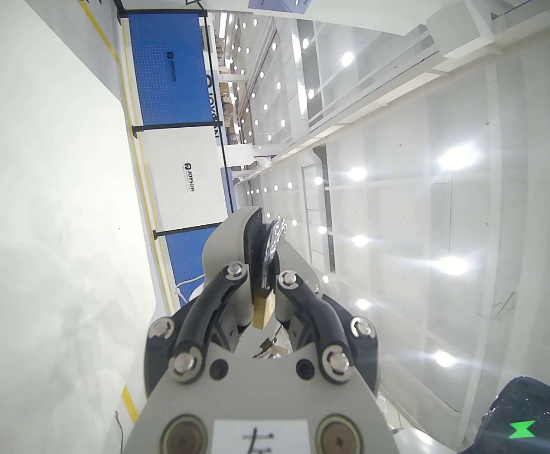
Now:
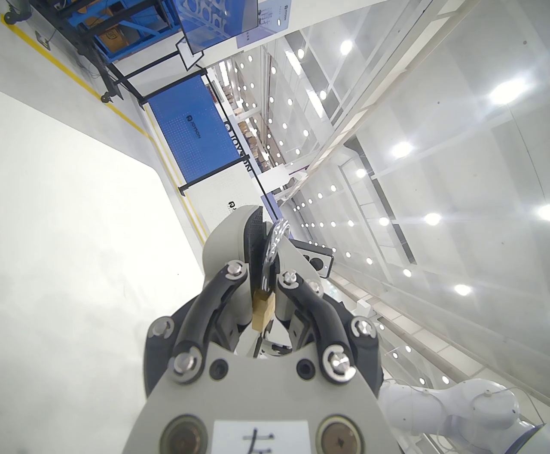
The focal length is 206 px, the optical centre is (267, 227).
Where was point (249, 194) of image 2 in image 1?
[209, 162]
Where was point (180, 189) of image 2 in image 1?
[134, 129]
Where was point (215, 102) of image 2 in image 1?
[204, 49]
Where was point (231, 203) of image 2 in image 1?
[187, 165]
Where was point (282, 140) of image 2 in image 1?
[259, 120]
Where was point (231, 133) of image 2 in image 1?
[210, 90]
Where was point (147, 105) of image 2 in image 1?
[126, 20]
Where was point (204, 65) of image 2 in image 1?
[206, 7]
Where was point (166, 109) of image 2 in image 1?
[146, 34]
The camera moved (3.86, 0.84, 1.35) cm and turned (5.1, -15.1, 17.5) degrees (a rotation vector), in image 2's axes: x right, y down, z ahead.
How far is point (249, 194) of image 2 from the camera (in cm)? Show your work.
Same point in image 1: (209, 162)
Lens distortion: small
Without the rotation = (209, 162) rotated by (-5.1, 15.1, -17.5) degrees = (252, 195)
Shift in x = 252 - 249 = 3 px, too small to triangulate
Depth by eye ≈ 323.1 cm
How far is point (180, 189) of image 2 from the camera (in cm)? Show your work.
Same point in image 1: (134, 129)
Lens distortion: too large to triangulate
Depth by eye ≈ 317.8 cm
